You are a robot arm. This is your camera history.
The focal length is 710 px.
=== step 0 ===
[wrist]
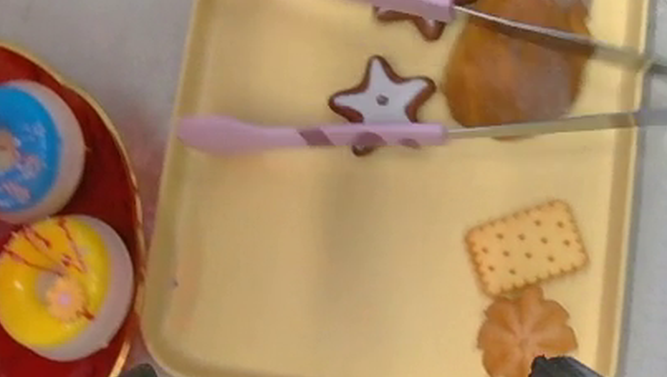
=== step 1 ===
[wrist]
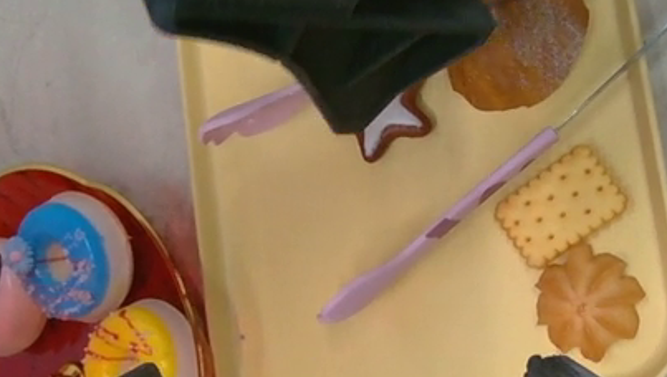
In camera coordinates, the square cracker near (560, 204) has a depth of 282 mm.
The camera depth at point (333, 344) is 333 mm.
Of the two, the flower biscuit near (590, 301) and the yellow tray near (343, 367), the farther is the yellow tray.
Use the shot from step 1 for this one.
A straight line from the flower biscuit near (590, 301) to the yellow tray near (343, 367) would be 120 mm long.
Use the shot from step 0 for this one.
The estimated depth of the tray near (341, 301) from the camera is 332 mm.
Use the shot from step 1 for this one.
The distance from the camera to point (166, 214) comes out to 393 mm.
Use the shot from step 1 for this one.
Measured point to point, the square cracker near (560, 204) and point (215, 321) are 177 mm apart.
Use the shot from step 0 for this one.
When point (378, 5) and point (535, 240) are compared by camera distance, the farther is point (378, 5).
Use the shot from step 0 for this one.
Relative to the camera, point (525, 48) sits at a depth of 317 mm.
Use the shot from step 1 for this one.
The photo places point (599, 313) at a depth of 266 mm.
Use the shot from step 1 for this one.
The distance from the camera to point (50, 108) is 445 mm.
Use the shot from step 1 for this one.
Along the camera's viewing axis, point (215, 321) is 355 mm out.
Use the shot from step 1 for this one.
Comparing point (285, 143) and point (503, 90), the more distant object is point (285, 143).
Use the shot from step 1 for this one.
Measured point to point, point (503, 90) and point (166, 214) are 196 mm apart.
